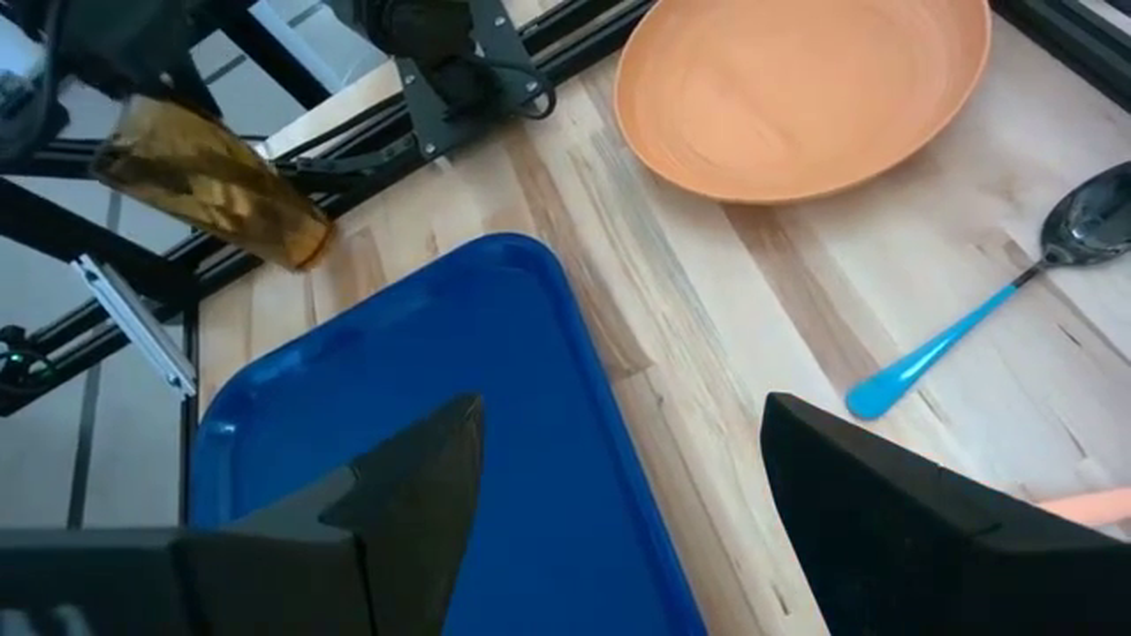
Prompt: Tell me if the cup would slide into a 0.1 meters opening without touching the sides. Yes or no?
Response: yes

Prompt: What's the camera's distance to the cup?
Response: approximately 0.446 meters

